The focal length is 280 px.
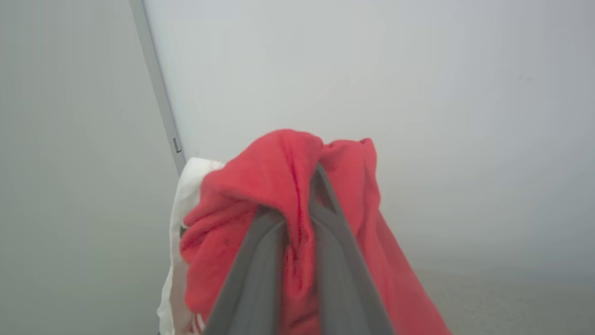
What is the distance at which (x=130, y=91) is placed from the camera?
1.668 ft

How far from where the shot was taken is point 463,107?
436mm

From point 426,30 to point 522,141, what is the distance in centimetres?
23.6

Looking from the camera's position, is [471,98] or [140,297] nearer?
[471,98]

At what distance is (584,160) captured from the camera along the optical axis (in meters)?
0.399

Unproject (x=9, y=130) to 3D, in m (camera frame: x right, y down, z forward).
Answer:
(-0.369, -0.047, 0.356)

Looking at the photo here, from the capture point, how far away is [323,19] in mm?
460

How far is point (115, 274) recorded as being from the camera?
0.529 m

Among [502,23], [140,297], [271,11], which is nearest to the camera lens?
[502,23]

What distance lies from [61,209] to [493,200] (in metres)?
0.703

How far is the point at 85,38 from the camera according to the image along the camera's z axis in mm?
431

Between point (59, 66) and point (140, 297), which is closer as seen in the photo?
point (59, 66)

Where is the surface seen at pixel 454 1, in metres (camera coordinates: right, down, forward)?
(0.229, -0.243, 0.380)

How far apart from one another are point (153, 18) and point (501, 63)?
0.660m

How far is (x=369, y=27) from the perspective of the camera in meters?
0.438

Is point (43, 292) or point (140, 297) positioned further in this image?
point (140, 297)

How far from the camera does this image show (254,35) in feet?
1.701

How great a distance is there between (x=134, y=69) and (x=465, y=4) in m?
0.564

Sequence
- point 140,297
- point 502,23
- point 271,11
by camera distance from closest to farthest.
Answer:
point 502,23, point 271,11, point 140,297

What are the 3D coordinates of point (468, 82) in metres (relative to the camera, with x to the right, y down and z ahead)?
(0.268, -0.133, 0.418)

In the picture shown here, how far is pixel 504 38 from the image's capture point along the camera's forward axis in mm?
375

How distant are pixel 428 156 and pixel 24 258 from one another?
2.083ft

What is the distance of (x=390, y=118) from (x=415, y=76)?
0.081 m
